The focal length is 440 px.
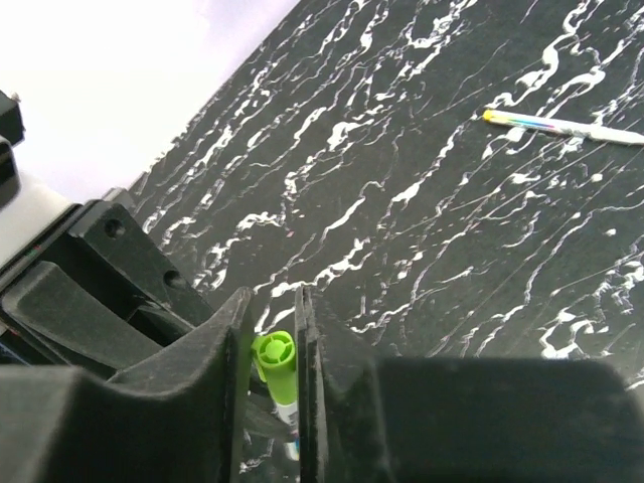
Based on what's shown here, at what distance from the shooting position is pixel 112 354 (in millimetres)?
165

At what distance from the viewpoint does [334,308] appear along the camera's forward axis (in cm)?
41.6

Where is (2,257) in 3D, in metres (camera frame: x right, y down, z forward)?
(-0.123, 0.006, 0.160)

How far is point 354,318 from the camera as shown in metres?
0.40

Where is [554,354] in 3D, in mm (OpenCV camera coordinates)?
(166, 81, 319)

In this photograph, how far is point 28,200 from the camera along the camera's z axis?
170 millimetres

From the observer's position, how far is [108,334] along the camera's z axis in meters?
0.17

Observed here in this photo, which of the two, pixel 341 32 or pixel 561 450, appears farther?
pixel 341 32

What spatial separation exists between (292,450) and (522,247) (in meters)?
0.26

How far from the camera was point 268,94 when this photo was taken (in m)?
0.60

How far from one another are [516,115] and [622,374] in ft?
0.76

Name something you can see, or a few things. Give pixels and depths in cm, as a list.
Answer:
- green pen cap [275, 354]: 12.6 cm

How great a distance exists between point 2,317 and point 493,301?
1.062 feet

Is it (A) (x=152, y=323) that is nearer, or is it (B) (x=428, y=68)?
(A) (x=152, y=323)

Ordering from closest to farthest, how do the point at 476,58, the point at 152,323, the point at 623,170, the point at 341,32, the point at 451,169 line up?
the point at 152,323, the point at 623,170, the point at 451,169, the point at 476,58, the point at 341,32

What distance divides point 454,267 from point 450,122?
15.5 cm

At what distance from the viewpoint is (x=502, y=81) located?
0.43 metres

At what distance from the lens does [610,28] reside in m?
0.40
